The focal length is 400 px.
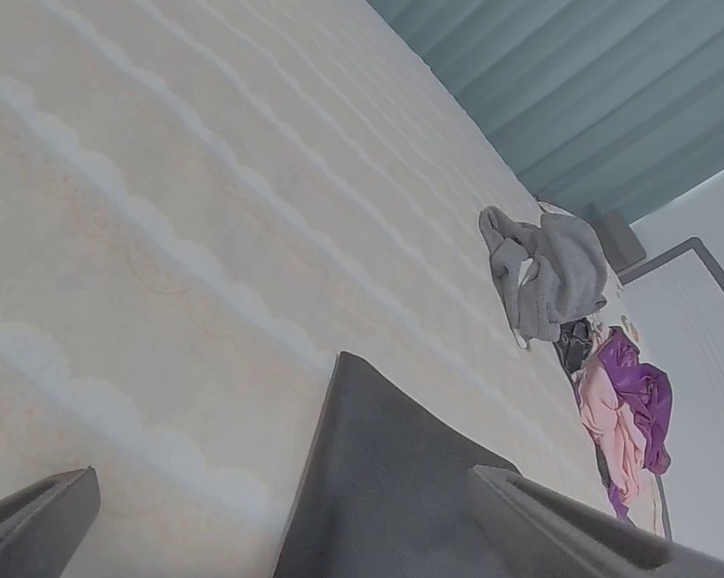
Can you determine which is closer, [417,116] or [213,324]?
[213,324]

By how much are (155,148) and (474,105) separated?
5.081 ft

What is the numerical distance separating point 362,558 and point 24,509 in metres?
0.130

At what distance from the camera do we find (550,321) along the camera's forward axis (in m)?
0.445

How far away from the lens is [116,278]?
0.428ft

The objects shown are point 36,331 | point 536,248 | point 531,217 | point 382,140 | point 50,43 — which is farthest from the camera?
point 531,217

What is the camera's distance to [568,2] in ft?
3.856

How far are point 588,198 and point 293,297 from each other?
1.812m

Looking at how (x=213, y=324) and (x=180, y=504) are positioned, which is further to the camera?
(x=213, y=324)

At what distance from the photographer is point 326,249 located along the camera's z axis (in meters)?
0.243

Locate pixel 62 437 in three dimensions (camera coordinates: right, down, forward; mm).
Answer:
(-86, 45, 94)

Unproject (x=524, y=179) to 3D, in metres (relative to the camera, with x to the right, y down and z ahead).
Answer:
(0.691, -0.450, 1.647)

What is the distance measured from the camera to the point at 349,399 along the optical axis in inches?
7.27

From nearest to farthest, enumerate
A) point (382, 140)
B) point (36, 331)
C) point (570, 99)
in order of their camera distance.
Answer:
1. point (36, 331)
2. point (382, 140)
3. point (570, 99)

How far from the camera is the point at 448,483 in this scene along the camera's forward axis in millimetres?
209

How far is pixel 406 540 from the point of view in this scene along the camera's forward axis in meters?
0.167

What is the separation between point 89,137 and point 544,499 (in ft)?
0.669

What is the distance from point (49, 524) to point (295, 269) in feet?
0.553

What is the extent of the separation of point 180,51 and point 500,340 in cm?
37.8

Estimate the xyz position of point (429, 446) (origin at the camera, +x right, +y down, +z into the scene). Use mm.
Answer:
(38, 85, 213)

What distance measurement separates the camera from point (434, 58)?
1.384 meters

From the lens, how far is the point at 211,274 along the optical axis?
168 millimetres

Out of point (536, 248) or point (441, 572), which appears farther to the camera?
point (536, 248)
